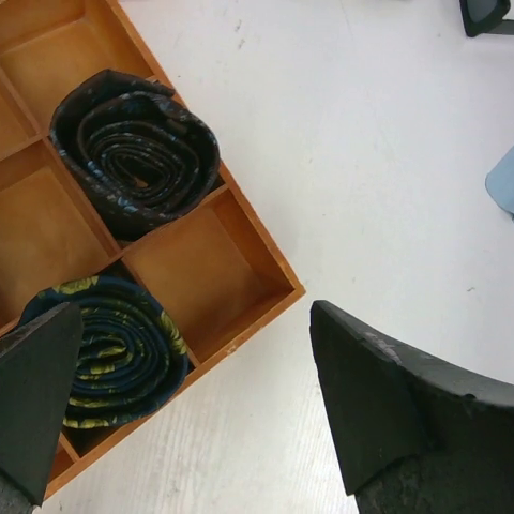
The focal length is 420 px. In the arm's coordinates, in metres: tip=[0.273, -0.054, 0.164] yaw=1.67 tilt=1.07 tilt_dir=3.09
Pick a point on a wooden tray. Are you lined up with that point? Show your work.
Wooden tray: pixel (228, 341)
Spot straight below the gripper: (153, 316)
Offset right in the image: about 0.051 m
Offset up in the image: about -0.014 m
Image right, in the arm's axes = (cos(yaw), sin(yaw)) = (cos(1.67), sin(1.67)) = (-0.099, 0.995)
Image up, in the arm's axes = (-sin(yaw), cos(yaw)) = (-0.995, -0.099)
Move = offset right * image right + offset up * image up = 0.051 * (-0.099, 0.995) + (-0.014) * (-0.995, -0.099) = (0.009, 0.052) m
New position = tip + move = (0.273, -0.054) + (0.009, 0.052) = (0.282, -0.002) m
Distance to move = sqrt(0.009^2 + 0.052^2) = 0.053 m
Lined up (within 0.02 m)? 0.053 >= 0.02, so no
